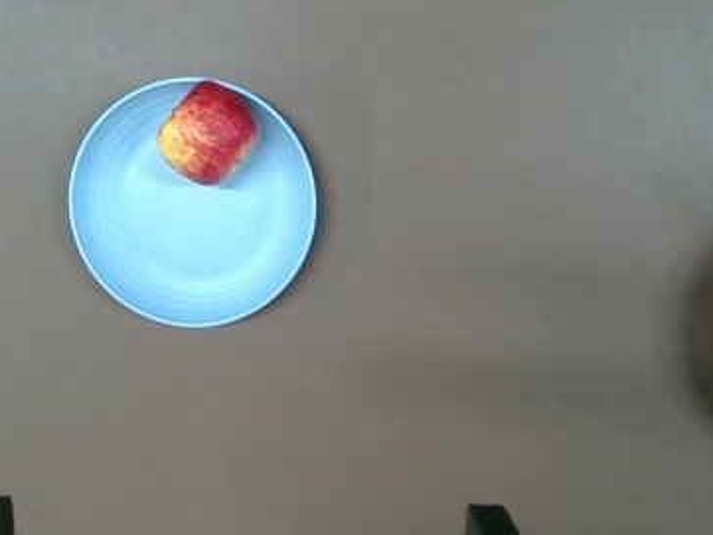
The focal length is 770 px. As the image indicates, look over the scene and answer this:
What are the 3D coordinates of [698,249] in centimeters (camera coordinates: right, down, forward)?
(27.6, -1.5, 64.7)

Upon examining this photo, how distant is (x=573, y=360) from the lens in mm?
658

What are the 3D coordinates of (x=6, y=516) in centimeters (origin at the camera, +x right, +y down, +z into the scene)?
(-6.8, 4.9, 14.4)

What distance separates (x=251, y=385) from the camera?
652mm

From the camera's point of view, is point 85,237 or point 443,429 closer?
point 85,237

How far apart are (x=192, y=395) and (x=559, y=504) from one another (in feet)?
1.085

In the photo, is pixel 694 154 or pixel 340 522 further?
pixel 340 522

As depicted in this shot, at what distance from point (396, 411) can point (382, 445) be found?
33 millimetres

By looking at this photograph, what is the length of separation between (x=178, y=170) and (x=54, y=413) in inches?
10.08

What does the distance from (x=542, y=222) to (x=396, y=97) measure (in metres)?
0.156

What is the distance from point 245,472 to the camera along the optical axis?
0.665m

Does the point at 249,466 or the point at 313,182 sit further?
the point at 249,466

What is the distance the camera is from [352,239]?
0.634 m

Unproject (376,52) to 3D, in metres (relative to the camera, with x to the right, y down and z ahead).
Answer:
(0.015, -0.171, 0.610)

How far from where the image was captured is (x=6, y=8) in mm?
593

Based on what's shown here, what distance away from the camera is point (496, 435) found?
667 mm

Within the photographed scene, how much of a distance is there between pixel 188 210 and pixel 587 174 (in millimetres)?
324

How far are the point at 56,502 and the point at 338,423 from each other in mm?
264

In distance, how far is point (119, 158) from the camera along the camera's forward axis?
60.9 centimetres

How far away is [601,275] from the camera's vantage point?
0.647 m

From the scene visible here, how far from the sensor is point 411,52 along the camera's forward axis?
2.006 ft
